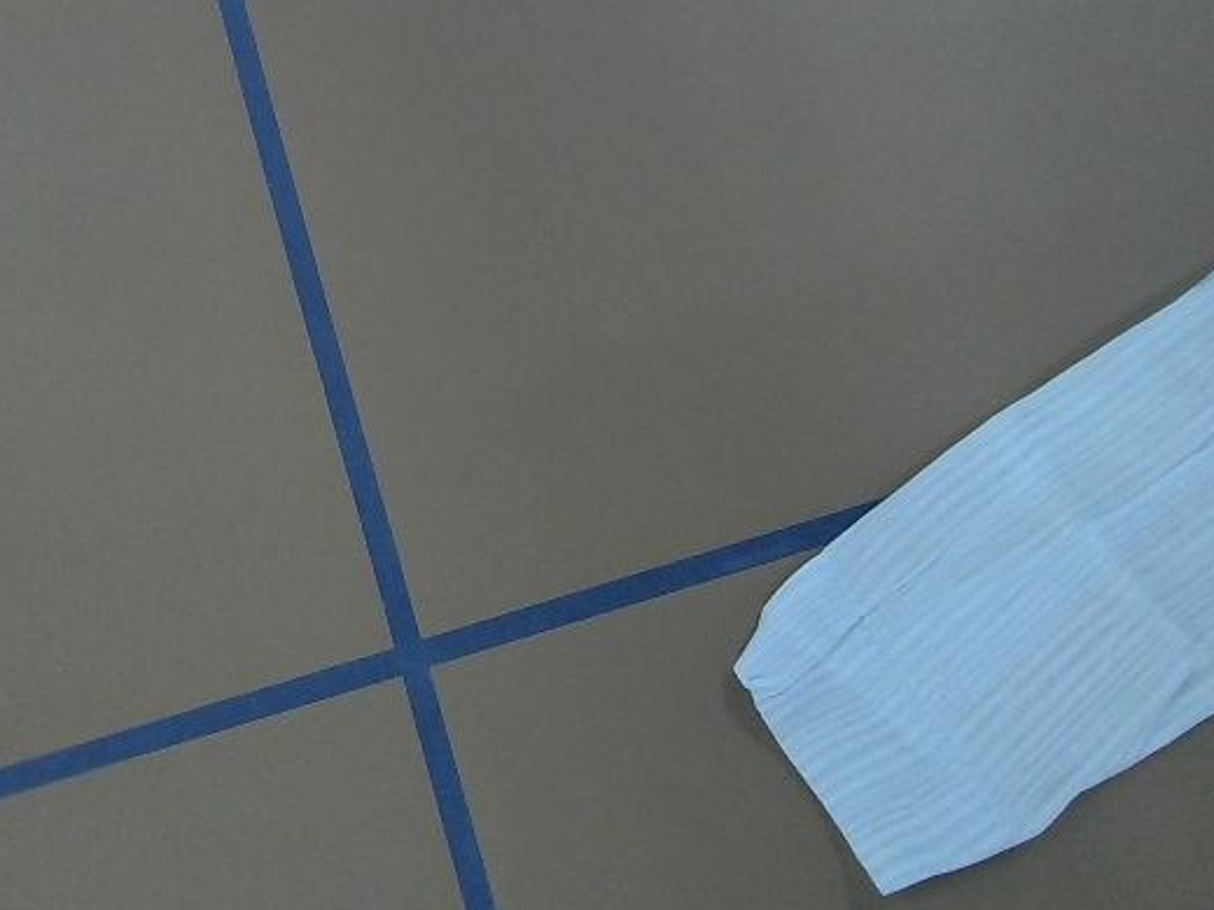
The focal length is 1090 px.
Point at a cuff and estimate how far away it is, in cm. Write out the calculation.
Location: (991, 705)
Opposite edges: (971, 434), (1176, 738)
Span in the image = √((1176 - 971)² + (738 - 434)²) = 367 px
Real span ≈ 12.3 cm
Depth = focal length · real span / span in the image = 1090 · 12.3 / 367 = 36.5 cm
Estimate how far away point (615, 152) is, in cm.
41.5
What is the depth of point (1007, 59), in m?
0.415
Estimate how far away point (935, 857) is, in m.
0.366
